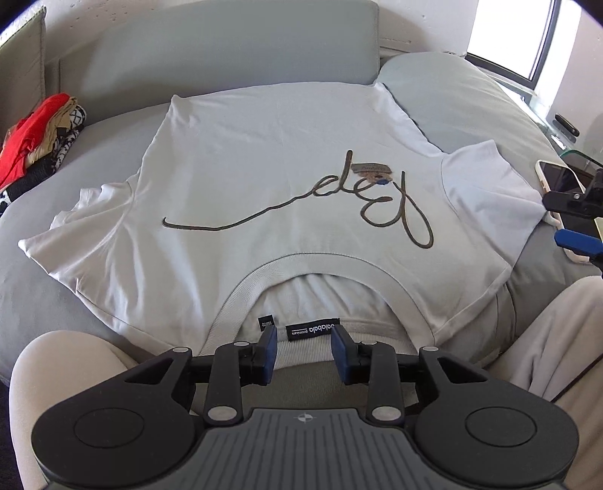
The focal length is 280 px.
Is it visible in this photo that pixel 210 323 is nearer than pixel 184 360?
No

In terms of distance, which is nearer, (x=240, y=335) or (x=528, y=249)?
(x=240, y=335)

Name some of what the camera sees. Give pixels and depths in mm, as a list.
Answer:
- grey sofa (471, 98): 389 mm
- white T-shirt (264, 181): 309 mm

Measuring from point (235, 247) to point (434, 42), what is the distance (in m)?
0.89

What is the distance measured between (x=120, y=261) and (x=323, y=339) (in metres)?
0.20

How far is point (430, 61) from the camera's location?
491 mm

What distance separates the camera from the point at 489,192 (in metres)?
0.30

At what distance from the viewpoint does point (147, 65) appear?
0.48 meters

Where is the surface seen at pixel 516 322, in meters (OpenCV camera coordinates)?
(0.228, 0.064, 0.235)

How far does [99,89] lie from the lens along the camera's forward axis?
0.48 metres

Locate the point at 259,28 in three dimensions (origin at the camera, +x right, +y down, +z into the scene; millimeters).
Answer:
(-110, -550, 478)

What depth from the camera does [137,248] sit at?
233mm

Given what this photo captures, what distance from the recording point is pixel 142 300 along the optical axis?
20.0 centimetres

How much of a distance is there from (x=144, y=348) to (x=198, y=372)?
12.7 cm

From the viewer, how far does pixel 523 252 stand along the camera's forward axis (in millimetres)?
259

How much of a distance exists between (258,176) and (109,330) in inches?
9.10

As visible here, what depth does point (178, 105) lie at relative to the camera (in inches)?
19.13

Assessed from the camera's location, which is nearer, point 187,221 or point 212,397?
point 212,397
